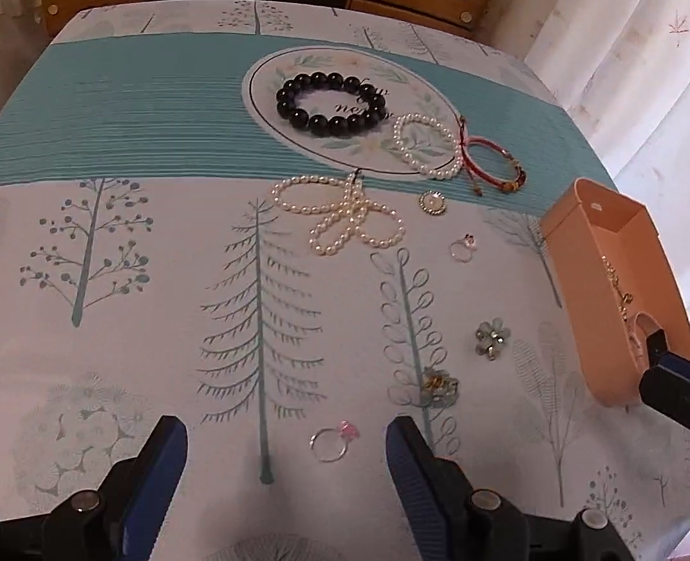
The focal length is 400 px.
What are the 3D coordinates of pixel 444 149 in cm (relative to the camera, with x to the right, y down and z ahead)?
(8.7, -11.3, 32.0)

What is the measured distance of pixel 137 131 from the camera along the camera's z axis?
0.814ft

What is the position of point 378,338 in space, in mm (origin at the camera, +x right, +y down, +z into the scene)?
(18, 31, 213)

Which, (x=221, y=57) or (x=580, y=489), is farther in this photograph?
(x=221, y=57)

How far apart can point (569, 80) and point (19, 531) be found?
901 mm

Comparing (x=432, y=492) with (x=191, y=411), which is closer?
(x=432, y=492)

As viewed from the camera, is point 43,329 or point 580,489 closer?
point 43,329

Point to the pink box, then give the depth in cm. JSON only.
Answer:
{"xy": [596, 296], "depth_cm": 23.9}

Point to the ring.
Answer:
(334, 444)

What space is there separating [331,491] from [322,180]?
0.190 m

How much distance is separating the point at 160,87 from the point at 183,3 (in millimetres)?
218

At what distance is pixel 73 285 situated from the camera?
0.180 meters

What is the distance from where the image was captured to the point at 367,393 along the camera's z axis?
0.196m

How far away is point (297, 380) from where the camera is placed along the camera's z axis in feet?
0.622

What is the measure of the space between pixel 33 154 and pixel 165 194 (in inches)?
4.90

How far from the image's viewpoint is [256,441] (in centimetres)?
17.0

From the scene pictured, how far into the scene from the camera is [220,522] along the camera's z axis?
0.146 metres

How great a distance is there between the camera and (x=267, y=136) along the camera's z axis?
27.3 cm

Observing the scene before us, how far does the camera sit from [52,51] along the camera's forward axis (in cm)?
28.7
